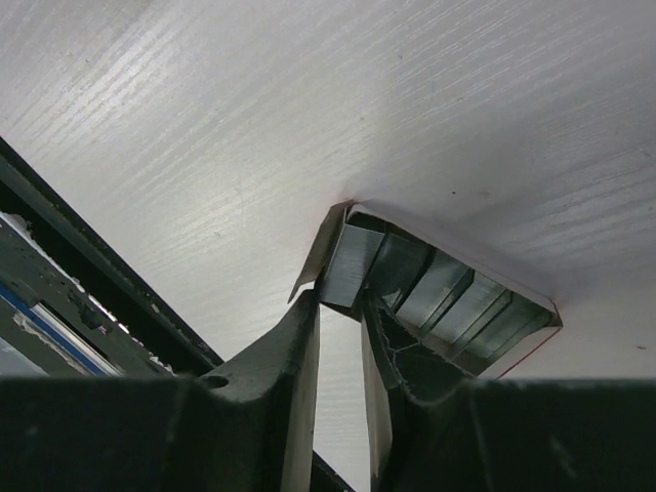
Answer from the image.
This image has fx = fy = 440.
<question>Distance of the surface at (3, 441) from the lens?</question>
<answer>32 millimeters.</answer>
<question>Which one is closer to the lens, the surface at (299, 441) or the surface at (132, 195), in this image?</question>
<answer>The surface at (299, 441).</answer>
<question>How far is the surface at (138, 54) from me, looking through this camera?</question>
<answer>128 millimeters.</answer>
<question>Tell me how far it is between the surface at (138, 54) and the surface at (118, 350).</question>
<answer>176 millimeters.</answer>
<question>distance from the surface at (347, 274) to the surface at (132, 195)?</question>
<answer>87 millimeters.</answer>
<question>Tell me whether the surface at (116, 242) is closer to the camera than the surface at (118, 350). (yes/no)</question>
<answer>Yes.</answer>
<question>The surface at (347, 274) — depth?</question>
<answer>143 millimeters.</answer>
